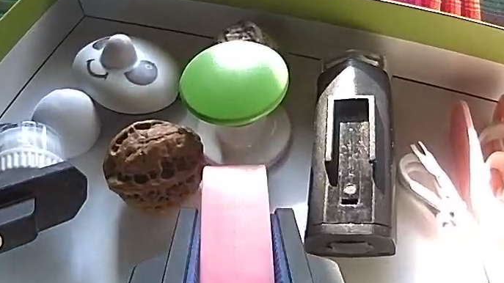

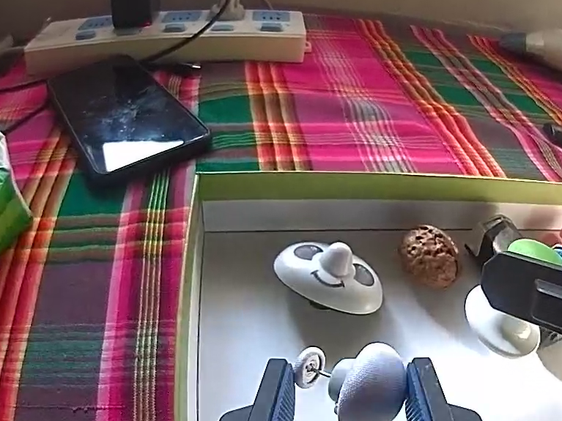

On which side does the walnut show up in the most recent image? Right.
